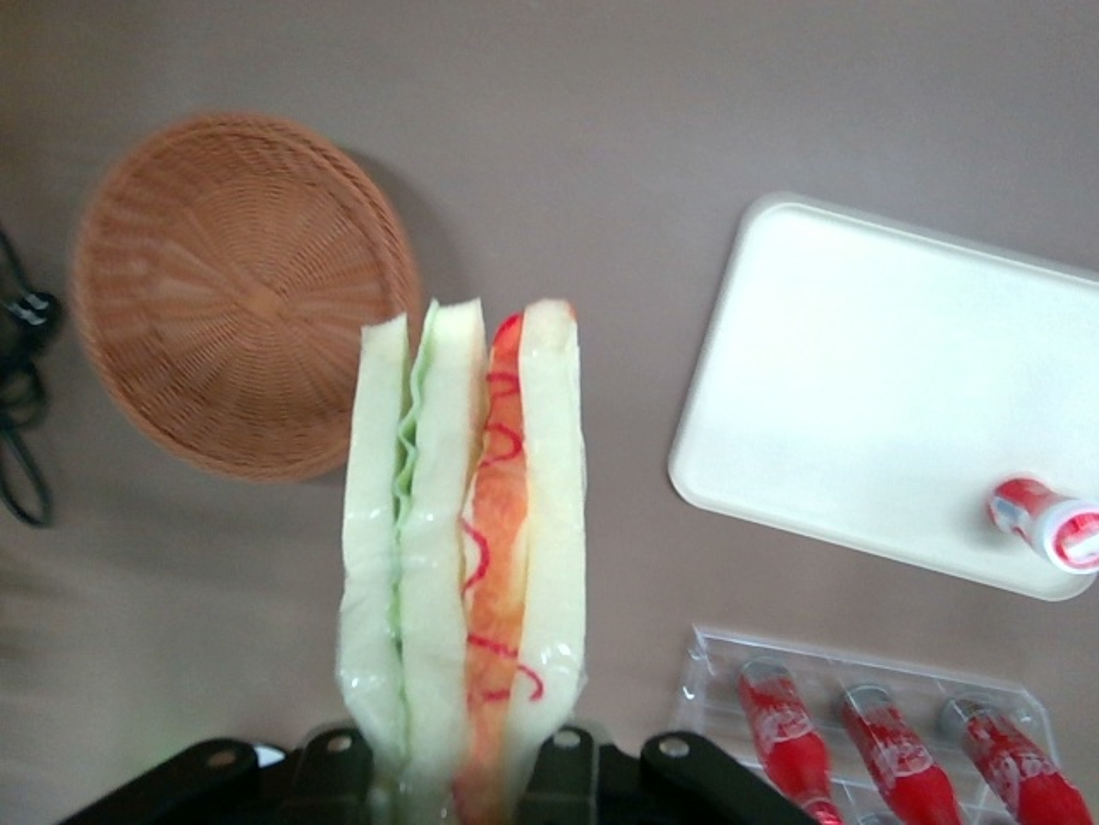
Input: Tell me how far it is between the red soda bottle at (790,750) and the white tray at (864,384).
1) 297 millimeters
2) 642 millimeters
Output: 1
